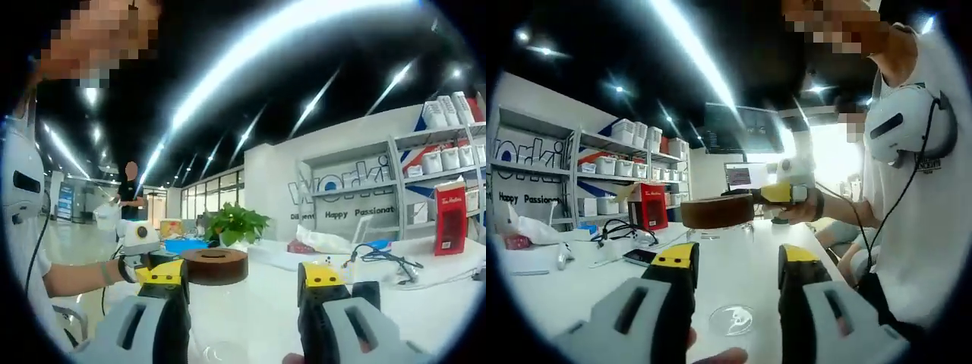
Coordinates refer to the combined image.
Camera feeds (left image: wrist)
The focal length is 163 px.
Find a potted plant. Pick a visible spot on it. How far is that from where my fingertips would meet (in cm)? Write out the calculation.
Where the fingertips would meet: pixel (261, 252), depth ~ 12.8 cm
Potted plant: pixel (234, 222), depth ~ 85.0 cm
Forward = object depth - fingertip depth = 85.0 - 12.8 = 72.2 cm
Right of the fingertips ~ -8.6 cm
Down from the fingertips ~ 13.8 cm
Straight-line distance = sqrt(forward**2 + right**2 + down**2) = sqrt(72.2**2 + (-8.6)**2 + 13.8**2) = 74.0 cm
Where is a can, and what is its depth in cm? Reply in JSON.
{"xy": [215, 265], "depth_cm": 13.3}
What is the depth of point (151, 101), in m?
2.22
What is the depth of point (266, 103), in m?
2.61
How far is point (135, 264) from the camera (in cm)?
18.9
